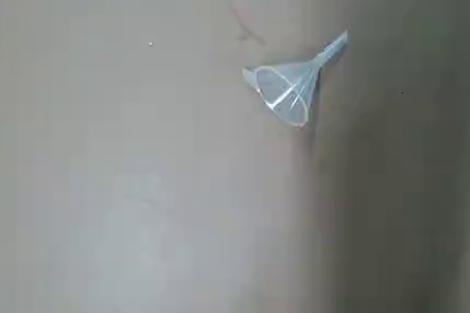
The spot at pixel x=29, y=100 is 0 cm above the table.
